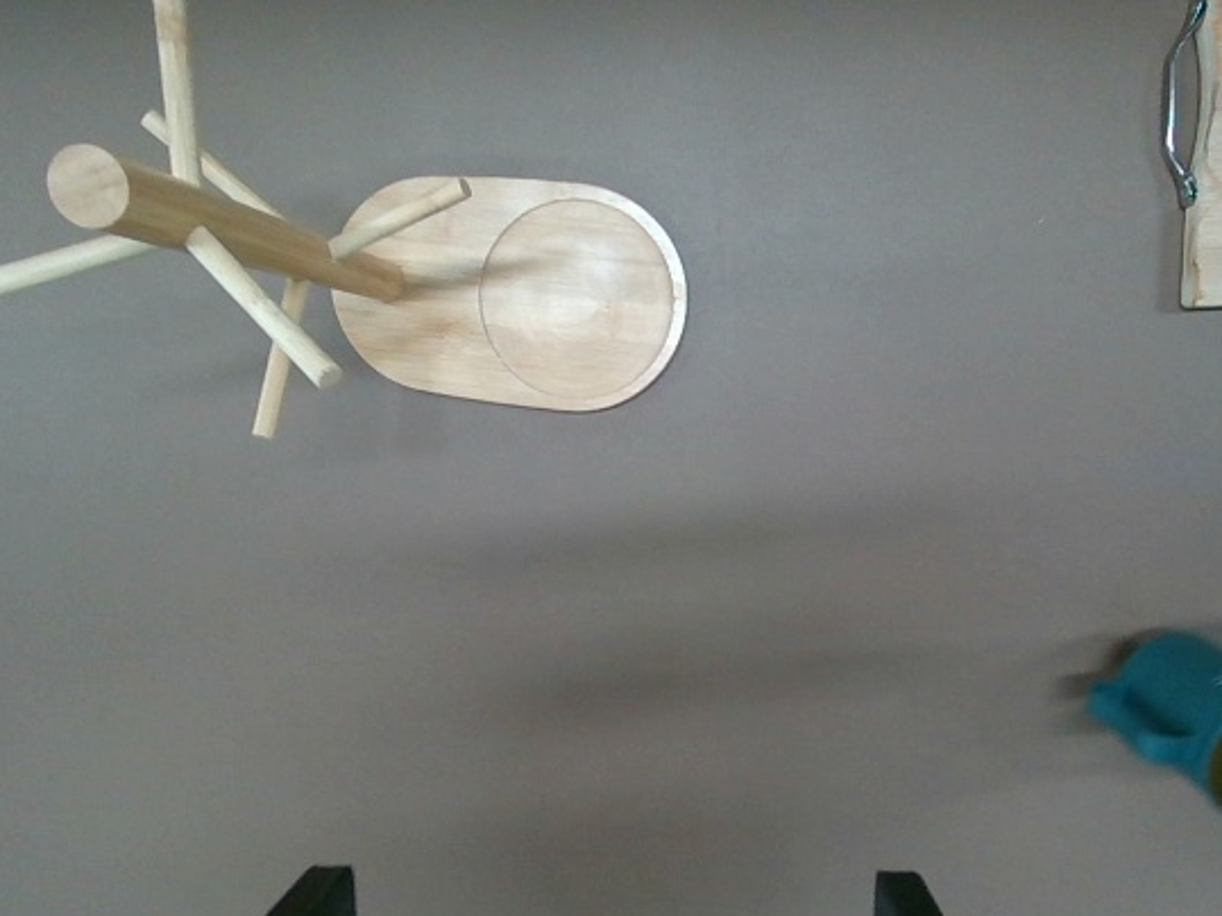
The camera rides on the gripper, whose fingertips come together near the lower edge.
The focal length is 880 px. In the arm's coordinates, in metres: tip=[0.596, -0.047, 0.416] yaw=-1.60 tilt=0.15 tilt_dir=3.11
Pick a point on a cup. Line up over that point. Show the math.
Cup: pixel (1202, 713)
Spot straight below the gripper: (657, 498)
Error right in the picture ≈ 0.300 m
Error up in the picture ≈ -0.105 m
Picture right, in the arm's axes = (cos(yaw), sin(yaw)) = (cos(-1.60), sin(-1.60)) = (-0.029, -1.000)
Picture up, in the arm's axes = (-sin(yaw), cos(yaw)) = (1.000, -0.029)
Move = error right * picture right + error up * picture up = 0.300 * (-0.029, -1.000) + (-0.105) * (1.000, -0.029) = (-0.114, -0.297) m
Goal = tip + move = (0.596, -0.047) + (-0.114, -0.297) = (0.482, -0.344) m
Distance to move = sqrt((-0.114)^2 + (-0.297)^2) = 0.318 m
Lined up before moving (within 0.02 m)? 0.318 >= 0.02, so no
